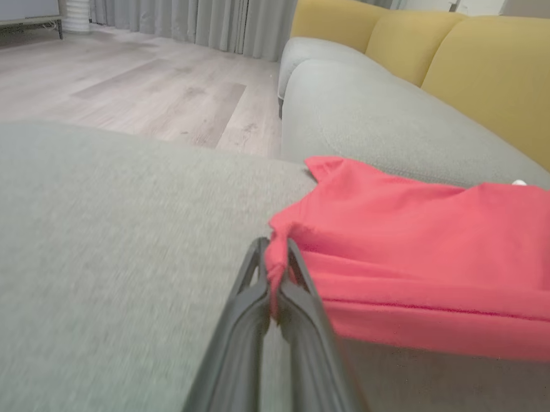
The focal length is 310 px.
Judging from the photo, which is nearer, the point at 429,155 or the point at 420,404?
the point at 420,404

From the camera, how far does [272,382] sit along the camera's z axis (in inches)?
5.04

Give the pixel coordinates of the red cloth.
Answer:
[465,266]

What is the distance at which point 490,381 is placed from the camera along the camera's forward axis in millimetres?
148

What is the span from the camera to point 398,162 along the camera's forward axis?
1.718 feet

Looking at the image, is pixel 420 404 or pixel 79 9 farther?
pixel 79 9

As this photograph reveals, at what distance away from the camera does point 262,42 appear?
3.248 m

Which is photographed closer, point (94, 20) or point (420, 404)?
point (420, 404)

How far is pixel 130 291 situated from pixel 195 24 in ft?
11.969

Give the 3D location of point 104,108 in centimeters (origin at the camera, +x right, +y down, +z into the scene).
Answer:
(-74.3, -42.6, 132.9)

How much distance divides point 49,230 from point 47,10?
276.2cm

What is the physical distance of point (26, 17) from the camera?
6.291 ft

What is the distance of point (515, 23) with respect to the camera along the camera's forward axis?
98.3 centimetres

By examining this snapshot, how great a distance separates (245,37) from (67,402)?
3620mm

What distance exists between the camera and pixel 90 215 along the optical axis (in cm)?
20.0

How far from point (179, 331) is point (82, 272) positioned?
2.58 inches

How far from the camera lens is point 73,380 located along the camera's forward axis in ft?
0.383

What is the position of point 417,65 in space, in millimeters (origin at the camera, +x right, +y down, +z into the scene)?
(695, -686, 1518)
